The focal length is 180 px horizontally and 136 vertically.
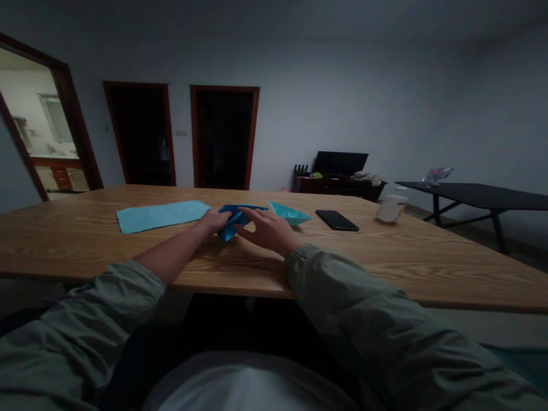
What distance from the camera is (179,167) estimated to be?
7.959ft

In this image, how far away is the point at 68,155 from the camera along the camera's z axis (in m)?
2.045

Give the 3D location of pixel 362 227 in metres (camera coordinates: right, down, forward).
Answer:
(0.264, 0.089, 0.612)

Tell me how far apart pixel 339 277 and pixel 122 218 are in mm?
571

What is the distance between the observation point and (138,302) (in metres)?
0.198

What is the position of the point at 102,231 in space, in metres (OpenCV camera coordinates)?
(-0.436, 0.090, 0.383)

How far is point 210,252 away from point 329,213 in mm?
474

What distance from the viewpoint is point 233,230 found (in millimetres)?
378

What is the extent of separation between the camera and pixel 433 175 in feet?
5.779

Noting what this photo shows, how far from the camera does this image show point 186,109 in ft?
6.749

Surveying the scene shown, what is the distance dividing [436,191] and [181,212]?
6.997 ft

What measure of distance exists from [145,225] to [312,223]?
1.626ft

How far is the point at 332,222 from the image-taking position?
615mm

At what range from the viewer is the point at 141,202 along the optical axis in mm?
596

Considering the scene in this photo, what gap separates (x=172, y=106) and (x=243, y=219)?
2588 millimetres

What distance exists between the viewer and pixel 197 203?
65.0cm

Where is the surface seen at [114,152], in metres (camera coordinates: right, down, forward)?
(-2.201, -0.978, 2.080)
